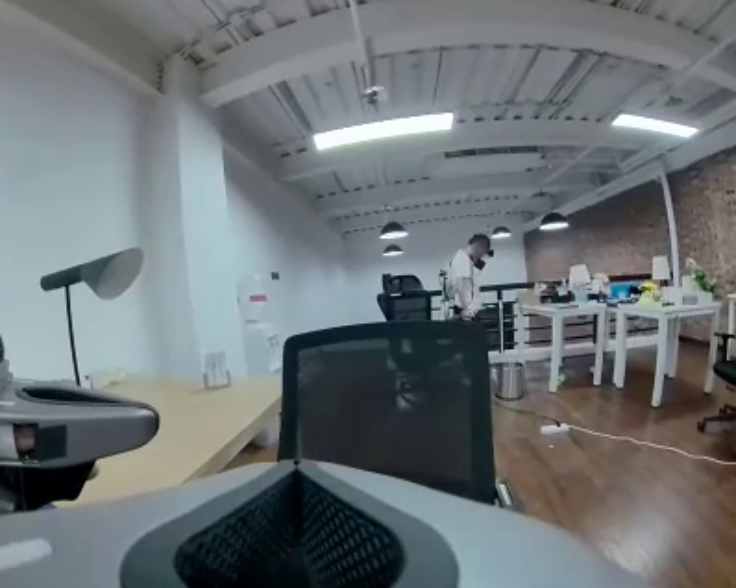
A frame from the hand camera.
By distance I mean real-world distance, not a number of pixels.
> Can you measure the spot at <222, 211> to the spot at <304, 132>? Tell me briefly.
Approximately 1.67m.
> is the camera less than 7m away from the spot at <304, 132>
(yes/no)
yes
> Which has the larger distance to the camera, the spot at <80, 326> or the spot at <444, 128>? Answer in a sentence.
The spot at <444, 128> is farther.
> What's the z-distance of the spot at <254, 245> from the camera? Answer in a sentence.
I'd estimate 2.70m.
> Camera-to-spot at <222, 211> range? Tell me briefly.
Roughly 1.82m.
